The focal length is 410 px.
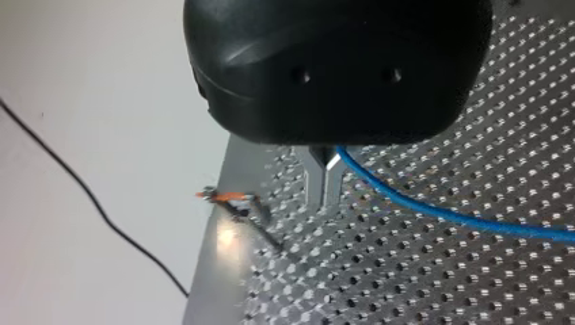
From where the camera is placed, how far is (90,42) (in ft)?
1.782

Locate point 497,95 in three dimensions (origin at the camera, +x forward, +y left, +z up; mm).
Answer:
(425, -210, 82)

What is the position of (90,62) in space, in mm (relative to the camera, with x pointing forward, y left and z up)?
(531, 259, 144)

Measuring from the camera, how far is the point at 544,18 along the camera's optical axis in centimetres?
44.9

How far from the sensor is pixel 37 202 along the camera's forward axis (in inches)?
18.29

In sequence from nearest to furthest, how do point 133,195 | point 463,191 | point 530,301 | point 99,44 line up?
point 530,301, point 463,191, point 133,195, point 99,44

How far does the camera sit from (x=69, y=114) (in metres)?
0.505

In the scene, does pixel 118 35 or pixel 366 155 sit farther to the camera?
pixel 118 35

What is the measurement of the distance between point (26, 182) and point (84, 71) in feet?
0.510

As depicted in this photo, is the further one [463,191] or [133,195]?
[133,195]

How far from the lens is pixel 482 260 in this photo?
0.374 m

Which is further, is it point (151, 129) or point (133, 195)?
point (151, 129)

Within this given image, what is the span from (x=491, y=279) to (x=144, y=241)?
0.336m

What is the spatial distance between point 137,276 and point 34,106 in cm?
27.0

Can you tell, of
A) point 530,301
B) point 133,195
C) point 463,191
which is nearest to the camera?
point 530,301

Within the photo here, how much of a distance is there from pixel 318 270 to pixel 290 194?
8.0 cm

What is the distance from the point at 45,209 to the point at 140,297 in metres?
0.157

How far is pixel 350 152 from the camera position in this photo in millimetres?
426

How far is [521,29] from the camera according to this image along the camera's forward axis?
0.449 m

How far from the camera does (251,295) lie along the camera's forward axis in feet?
1.270

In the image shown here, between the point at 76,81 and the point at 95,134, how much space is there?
0.290ft

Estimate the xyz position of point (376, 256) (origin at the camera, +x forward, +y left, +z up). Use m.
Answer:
(0.385, -0.079, -0.076)

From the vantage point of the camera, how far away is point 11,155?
0.493 meters
